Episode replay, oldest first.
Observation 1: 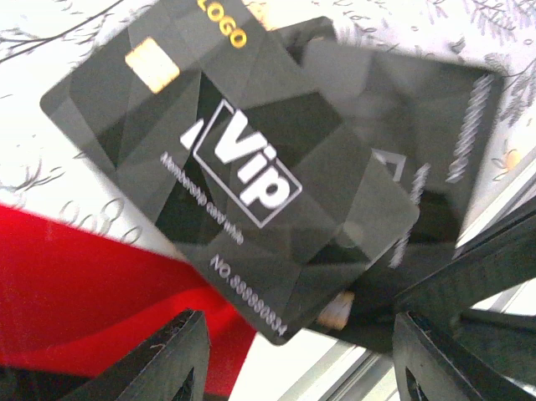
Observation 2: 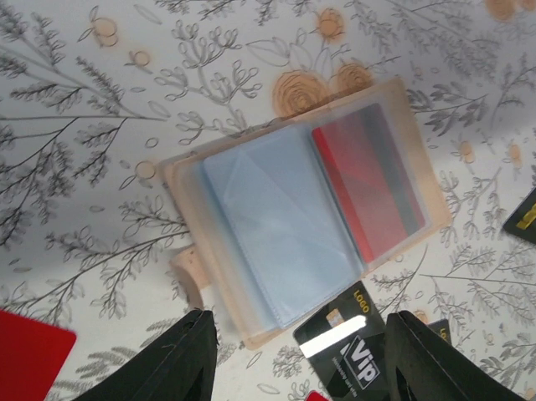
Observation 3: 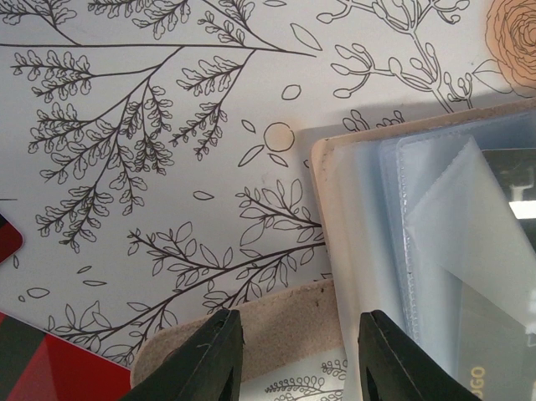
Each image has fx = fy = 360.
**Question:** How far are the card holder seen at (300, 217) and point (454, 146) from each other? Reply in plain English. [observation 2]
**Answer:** I get 14 centimeters.

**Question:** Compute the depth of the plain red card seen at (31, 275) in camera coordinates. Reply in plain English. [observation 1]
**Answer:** Close to 9 centimeters.

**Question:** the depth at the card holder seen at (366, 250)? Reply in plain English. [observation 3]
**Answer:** I'd estimate 10 centimeters.

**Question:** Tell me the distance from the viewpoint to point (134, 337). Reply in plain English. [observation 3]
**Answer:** It's about 10 centimeters away.

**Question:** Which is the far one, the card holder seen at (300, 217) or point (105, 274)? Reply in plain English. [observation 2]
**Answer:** The card holder seen at (300, 217), by depth.

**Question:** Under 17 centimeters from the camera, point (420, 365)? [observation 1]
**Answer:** Yes.

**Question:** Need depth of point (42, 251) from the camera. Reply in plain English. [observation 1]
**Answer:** 9 centimeters.

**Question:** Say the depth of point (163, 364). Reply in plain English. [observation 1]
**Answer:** Depth: 7 centimeters.

